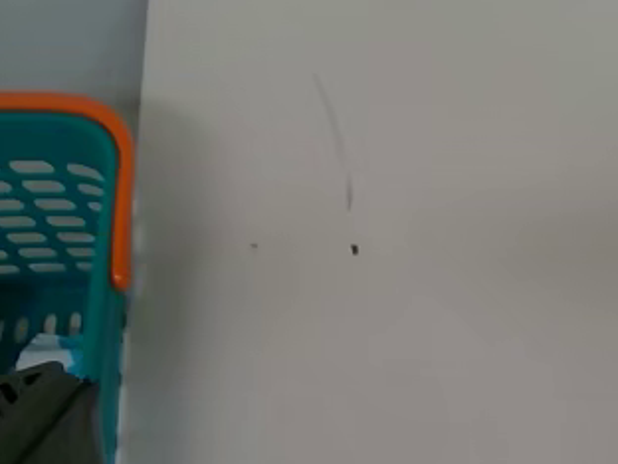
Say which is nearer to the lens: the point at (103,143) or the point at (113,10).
the point at (103,143)
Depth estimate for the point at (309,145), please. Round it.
49 cm
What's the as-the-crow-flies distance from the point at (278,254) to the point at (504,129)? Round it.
16 cm
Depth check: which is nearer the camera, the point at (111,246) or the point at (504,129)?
the point at (111,246)
